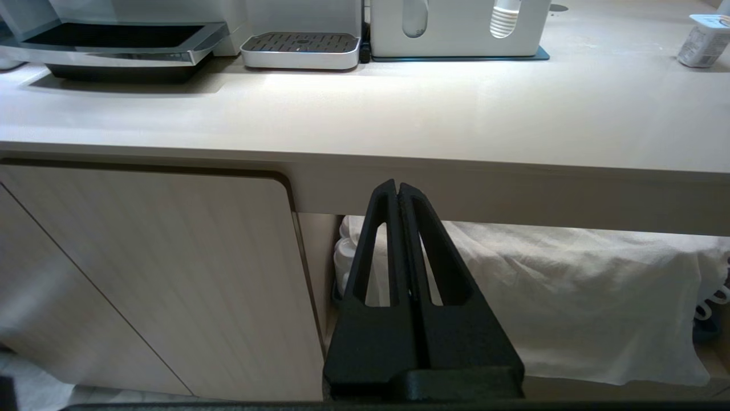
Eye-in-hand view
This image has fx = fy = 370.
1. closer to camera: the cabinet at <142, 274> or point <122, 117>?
point <122, 117>
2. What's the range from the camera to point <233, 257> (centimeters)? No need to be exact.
57 cm
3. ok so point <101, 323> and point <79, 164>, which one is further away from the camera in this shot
point <101, 323>
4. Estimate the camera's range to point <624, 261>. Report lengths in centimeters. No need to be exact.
69 cm
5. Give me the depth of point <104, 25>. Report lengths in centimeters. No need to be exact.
60 cm
